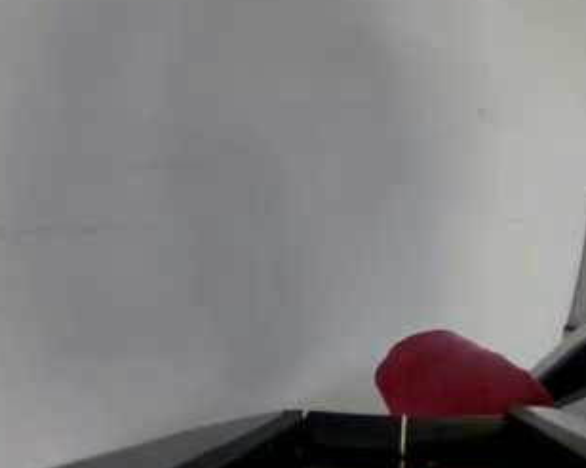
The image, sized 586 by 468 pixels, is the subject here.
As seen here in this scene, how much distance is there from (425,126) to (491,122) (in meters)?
0.15

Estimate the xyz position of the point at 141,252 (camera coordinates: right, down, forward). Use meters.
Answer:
(-0.098, 0.009, 0.191)

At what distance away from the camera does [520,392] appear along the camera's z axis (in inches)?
3.62

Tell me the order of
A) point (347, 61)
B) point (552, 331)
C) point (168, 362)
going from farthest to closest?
1. point (552, 331)
2. point (347, 61)
3. point (168, 362)

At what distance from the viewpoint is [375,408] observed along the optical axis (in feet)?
1.00

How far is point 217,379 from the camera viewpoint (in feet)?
0.72

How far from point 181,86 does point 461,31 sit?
0.32m

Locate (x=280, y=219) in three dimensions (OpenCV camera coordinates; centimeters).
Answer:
(-1.0, -1.1, 22.9)

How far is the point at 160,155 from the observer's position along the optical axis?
7.42 inches

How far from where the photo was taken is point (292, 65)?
21.3 cm

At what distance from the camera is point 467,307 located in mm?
368

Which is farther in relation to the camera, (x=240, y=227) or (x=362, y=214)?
(x=362, y=214)

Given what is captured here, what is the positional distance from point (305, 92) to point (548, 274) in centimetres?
76.3

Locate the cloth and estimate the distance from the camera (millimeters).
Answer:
[449,375], 121 millimeters

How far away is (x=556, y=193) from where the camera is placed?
1.640 feet

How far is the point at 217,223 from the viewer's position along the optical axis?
0.688 feet

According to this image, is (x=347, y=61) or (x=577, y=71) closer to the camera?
(x=347, y=61)

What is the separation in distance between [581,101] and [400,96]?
79.7 cm
